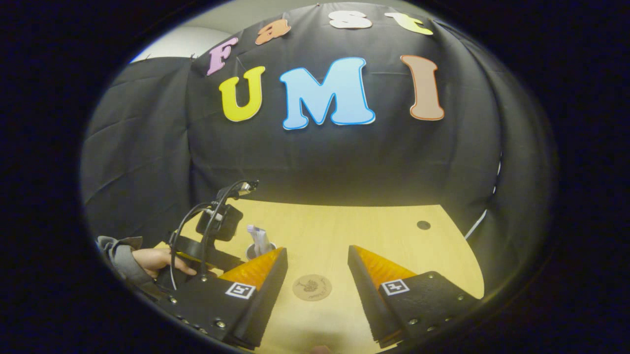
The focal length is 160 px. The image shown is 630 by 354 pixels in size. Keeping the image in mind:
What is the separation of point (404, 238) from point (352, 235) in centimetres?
17.6

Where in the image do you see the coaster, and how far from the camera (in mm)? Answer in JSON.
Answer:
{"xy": [312, 287], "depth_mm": 297}

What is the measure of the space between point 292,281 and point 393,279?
340mm

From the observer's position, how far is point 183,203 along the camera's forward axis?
2.509 feet

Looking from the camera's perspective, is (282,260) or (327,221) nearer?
(282,260)

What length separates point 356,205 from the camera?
0.66 metres

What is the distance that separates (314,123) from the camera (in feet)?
1.83

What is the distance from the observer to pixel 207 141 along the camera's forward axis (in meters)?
0.76

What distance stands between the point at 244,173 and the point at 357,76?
2.363 ft

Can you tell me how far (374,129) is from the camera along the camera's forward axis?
19.38 inches

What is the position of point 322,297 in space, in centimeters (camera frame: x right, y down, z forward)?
(1.6, 29.9, 26.4)

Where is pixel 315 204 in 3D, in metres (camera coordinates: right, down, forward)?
(0.000, 0.119, 0.718)

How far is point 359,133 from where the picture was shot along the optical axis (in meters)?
0.52

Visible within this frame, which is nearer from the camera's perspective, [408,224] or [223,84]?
[408,224]

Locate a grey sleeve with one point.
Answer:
[115, 253]

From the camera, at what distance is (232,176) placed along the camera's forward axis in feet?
2.61

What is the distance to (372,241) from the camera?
0.44m

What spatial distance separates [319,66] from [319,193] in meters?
0.61

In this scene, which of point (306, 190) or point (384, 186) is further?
point (306, 190)
